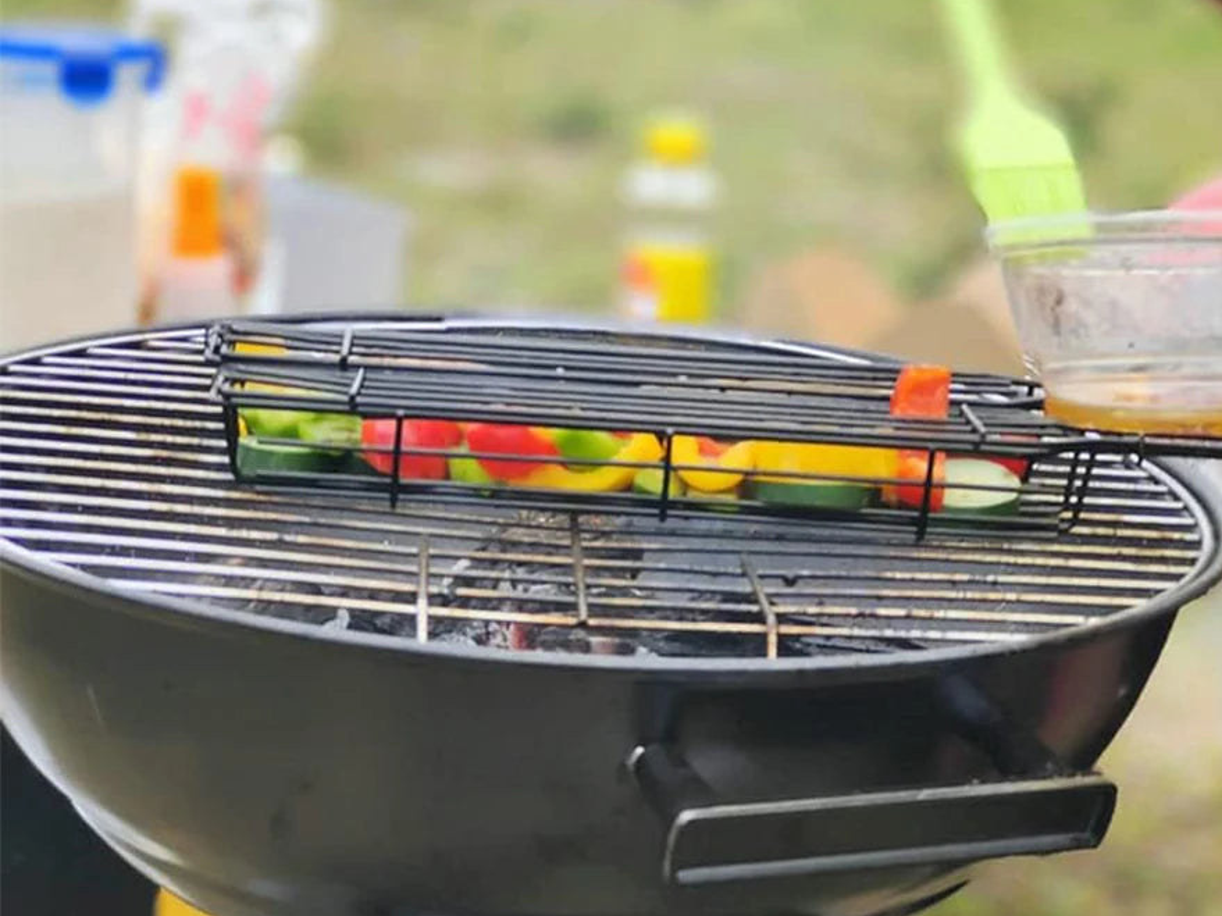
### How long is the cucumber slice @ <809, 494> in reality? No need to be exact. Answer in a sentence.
Tip to tip, the cucumber slice @ <809, 494> measures about 42 millimeters.

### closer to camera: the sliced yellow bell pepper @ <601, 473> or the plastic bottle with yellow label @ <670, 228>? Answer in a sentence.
Comparing the sliced yellow bell pepper @ <601, 473> and the plastic bottle with yellow label @ <670, 228>, the smaller distance from the camera belongs to the sliced yellow bell pepper.

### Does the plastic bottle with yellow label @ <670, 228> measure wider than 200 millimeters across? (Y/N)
N

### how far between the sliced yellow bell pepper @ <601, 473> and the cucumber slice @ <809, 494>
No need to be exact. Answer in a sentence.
The distance separating the sliced yellow bell pepper @ <601, 473> and the cucumber slice @ <809, 494> is roughly 74 millimeters.

